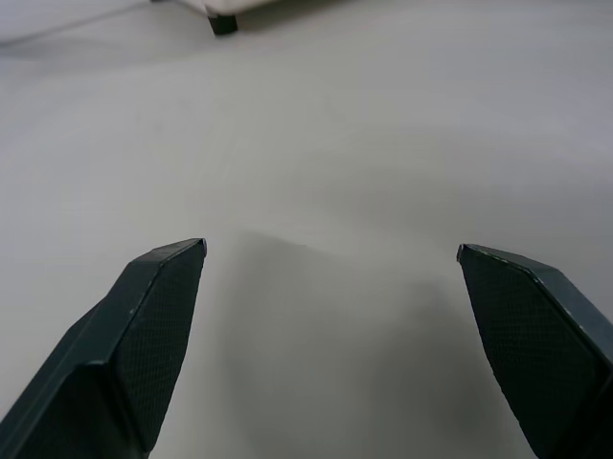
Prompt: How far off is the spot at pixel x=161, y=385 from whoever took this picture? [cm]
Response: 7.0

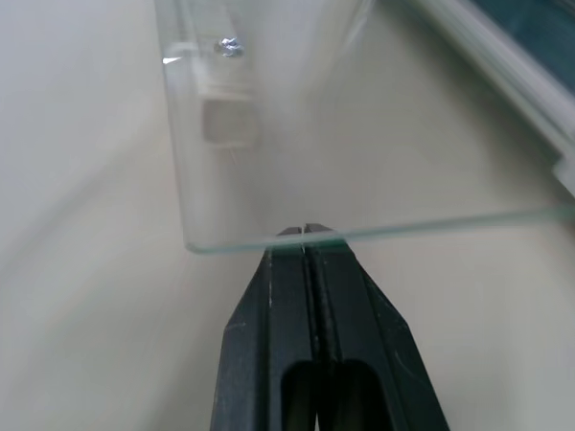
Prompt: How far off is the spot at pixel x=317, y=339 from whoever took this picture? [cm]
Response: 6.2

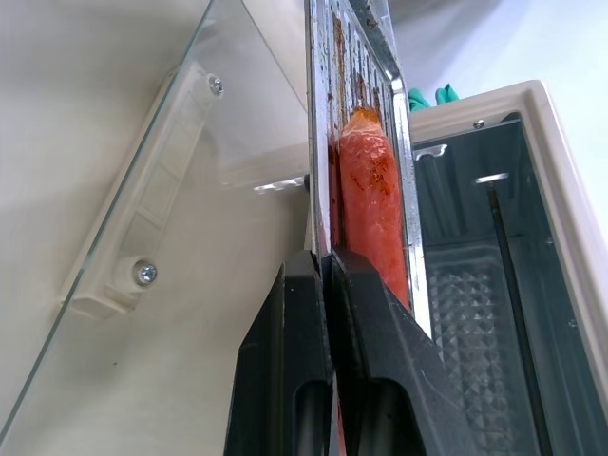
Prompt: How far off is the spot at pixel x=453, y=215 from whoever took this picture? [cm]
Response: 33.2

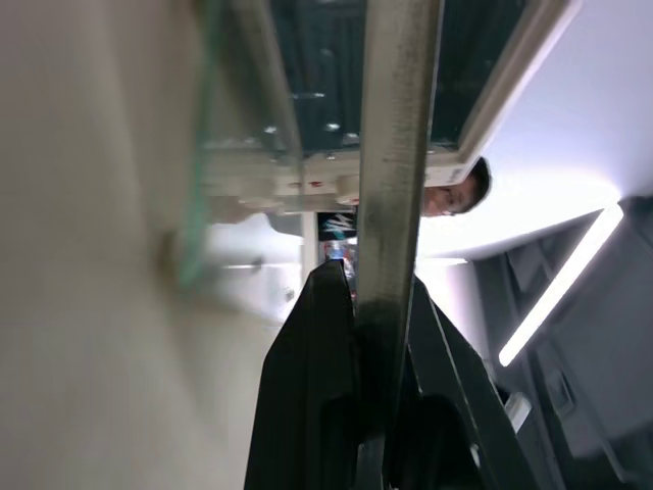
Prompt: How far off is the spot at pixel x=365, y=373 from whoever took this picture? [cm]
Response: 6.5

